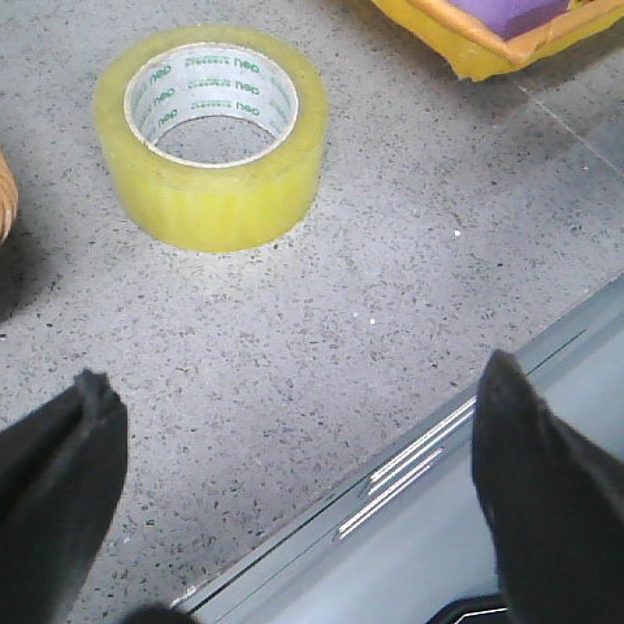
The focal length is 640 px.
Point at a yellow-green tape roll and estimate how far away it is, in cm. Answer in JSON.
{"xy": [215, 70], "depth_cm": 33.9}
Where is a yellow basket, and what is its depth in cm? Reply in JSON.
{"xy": [475, 51], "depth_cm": 32.8}
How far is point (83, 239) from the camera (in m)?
0.32
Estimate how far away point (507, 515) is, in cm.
9.9
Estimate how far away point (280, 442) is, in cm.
27.2
